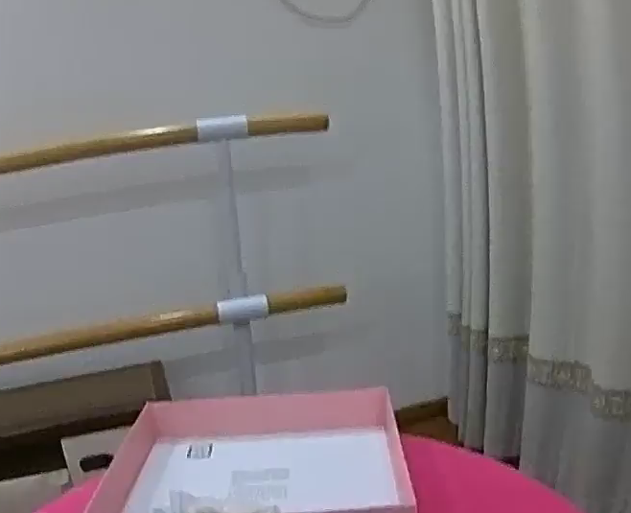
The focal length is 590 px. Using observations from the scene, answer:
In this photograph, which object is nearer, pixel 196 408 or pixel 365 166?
pixel 196 408

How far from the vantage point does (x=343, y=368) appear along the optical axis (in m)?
1.978

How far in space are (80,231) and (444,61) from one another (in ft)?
3.931

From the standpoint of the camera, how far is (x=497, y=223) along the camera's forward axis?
160.6cm

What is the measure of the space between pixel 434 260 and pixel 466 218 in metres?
0.324

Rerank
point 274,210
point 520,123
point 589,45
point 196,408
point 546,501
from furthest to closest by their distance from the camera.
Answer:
point 274,210 → point 520,123 → point 589,45 → point 196,408 → point 546,501

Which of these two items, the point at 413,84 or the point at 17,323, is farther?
the point at 413,84

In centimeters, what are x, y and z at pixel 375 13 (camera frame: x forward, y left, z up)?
(179.6, -18.8, 78.9)

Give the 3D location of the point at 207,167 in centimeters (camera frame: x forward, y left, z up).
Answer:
(172.1, 31.5, 26.8)

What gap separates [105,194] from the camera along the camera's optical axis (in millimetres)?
1637

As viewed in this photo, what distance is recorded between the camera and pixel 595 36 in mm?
1168

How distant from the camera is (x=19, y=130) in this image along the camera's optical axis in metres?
1.505

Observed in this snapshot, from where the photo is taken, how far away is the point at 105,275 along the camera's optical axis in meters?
1.675

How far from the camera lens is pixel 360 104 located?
1832 millimetres

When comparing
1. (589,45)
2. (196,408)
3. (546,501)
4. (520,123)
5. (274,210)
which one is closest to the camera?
(546,501)

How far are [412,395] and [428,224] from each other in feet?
2.034

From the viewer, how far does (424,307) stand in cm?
204.7

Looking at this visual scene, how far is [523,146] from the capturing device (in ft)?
5.148

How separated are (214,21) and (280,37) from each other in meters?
0.204

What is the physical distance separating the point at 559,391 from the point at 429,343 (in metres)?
0.666

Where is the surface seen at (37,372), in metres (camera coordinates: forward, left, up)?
(1.656, 0.856, -0.329)

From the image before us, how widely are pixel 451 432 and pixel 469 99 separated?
45.40 inches

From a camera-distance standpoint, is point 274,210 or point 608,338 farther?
point 274,210
